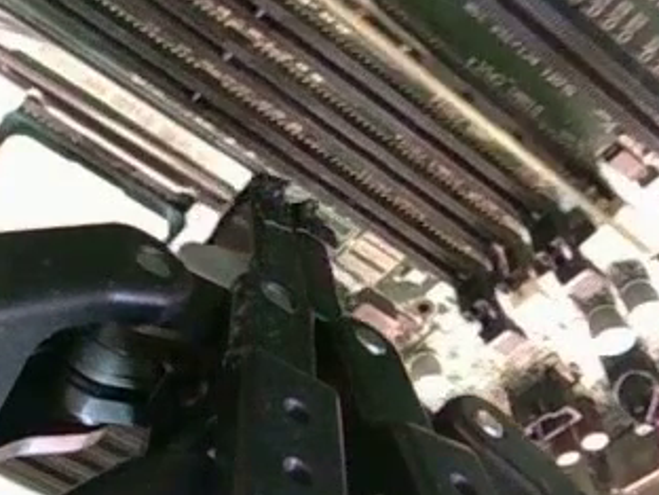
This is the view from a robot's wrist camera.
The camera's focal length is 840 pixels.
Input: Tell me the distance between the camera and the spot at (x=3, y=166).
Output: 0.162m
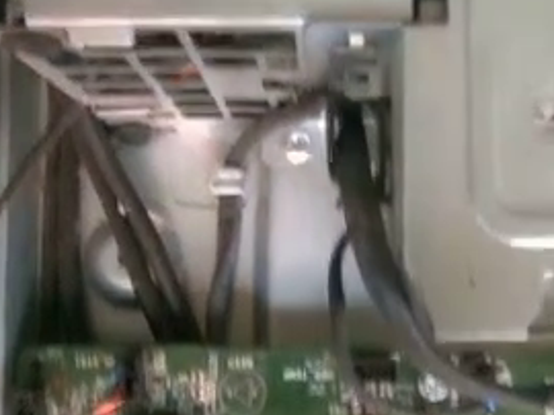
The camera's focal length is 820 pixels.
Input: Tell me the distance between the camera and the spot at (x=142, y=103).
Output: 0.207m
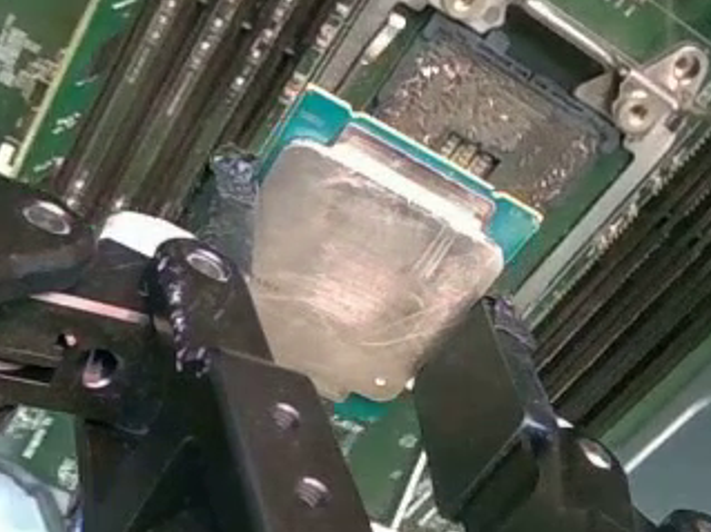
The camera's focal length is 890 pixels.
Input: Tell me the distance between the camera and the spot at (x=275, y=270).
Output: 0.145m
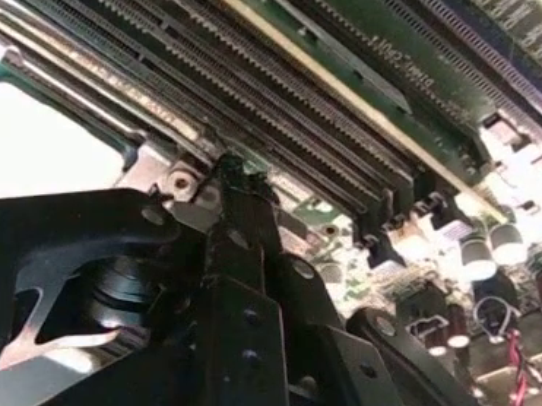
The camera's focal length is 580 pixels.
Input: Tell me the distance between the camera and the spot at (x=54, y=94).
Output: 0.142m
